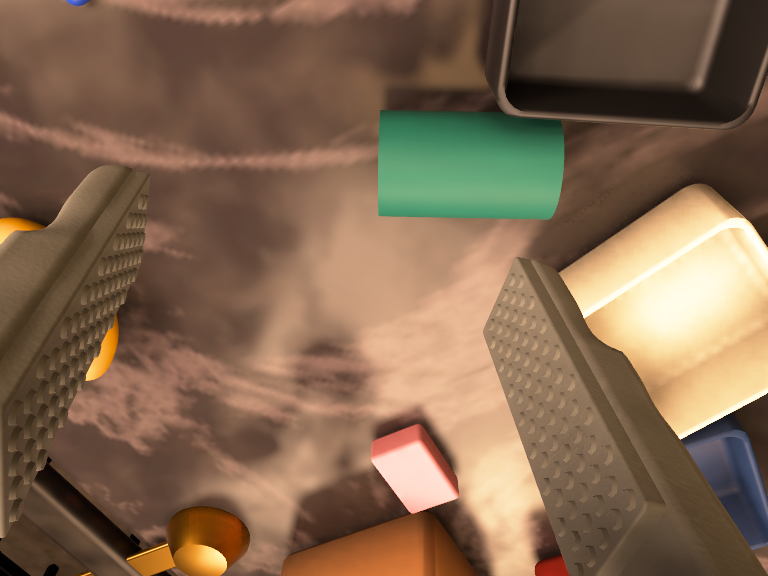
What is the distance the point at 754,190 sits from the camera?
0.308m

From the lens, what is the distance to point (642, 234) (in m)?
0.302

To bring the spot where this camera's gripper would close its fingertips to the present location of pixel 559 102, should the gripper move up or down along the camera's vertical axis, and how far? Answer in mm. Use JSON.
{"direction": "up", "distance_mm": 66}

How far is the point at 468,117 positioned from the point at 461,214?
0.041 metres

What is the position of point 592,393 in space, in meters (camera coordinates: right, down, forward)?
(0.034, 0.017, 0.105)

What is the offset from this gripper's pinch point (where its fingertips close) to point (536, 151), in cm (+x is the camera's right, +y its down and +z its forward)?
(7.3, -4.7, 11.3)

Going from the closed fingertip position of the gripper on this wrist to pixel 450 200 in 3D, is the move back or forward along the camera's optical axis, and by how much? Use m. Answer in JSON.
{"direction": "forward", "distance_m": 0.122}

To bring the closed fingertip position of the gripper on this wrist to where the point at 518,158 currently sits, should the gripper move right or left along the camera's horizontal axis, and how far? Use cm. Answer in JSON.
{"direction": "right", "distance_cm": 6.6}

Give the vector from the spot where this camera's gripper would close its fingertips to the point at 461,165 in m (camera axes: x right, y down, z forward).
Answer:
(0.043, -0.041, 0.114)

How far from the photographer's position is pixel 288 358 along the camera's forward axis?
367 millimetres

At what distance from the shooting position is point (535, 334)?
0.418 feet

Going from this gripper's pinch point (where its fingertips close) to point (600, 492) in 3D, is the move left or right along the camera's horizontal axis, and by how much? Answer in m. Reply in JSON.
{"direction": "right", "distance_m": 0.044}

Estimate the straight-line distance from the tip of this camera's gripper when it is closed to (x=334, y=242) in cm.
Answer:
18.4

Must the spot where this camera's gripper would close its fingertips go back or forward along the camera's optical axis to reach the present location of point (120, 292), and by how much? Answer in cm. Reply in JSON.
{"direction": "back", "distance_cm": 2.4}

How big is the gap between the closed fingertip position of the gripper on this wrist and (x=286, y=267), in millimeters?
195

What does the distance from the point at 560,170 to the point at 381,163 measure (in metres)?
0.073

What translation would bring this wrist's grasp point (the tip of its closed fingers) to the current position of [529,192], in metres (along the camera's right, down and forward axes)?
(0.072, -0.031, 0.118)

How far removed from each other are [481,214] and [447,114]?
0.045m

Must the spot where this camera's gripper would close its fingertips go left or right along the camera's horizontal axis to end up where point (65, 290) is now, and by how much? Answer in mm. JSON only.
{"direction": "left", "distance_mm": 33}

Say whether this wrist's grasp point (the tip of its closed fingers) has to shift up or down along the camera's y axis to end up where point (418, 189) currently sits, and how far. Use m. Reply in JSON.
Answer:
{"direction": "up", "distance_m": 0.032}
